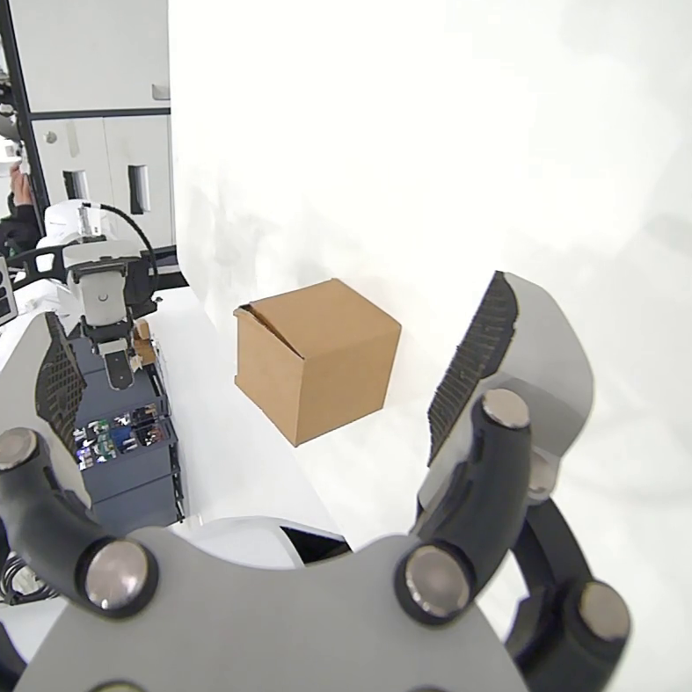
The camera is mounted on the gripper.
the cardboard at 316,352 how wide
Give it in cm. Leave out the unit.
12.8
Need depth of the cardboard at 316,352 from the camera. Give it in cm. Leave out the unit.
26.6
